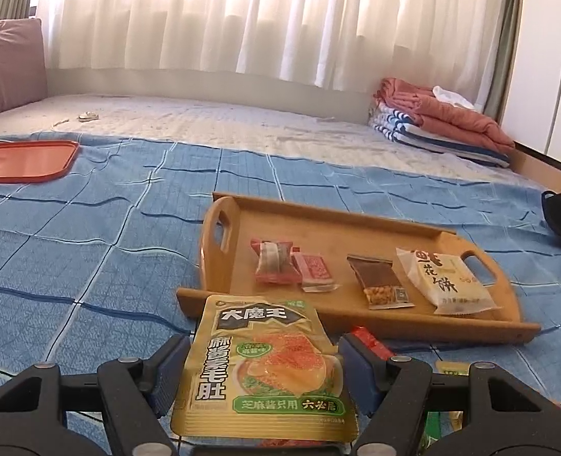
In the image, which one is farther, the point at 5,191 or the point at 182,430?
the point at 5,191

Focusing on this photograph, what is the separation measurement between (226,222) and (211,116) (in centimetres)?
94.0

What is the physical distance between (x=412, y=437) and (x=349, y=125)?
1646 millimetres

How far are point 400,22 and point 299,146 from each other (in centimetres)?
104.0

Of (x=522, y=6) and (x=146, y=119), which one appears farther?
(x=522, y=6)

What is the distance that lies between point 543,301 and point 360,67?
145.4 cm

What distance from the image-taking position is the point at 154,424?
0.07 metres

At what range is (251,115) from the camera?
1406 millimetres

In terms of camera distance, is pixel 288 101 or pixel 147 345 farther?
pixel 288 101

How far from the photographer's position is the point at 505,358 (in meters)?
0.32

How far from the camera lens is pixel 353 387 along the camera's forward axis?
0.12 metres

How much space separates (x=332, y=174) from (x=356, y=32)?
1.11m

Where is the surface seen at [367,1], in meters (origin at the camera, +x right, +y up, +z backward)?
(0.401, 1.035, -1.500)

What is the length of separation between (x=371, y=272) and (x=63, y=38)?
1.72 meters

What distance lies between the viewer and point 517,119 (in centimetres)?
144.9

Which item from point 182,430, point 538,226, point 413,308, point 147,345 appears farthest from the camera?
point 538,226

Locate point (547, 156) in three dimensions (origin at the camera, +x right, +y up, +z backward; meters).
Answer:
(1.071, 0.302, -1.251)

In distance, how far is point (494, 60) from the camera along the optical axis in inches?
63.85

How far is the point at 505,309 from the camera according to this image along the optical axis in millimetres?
375

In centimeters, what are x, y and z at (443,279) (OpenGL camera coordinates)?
(17.7, -5.4, -38.6)

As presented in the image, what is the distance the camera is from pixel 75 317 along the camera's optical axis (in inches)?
10.87

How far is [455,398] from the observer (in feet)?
0.29

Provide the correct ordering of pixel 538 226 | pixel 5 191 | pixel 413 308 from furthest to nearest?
1. pixel 538 226
2. pixel 5 191
3. pixel 413 308
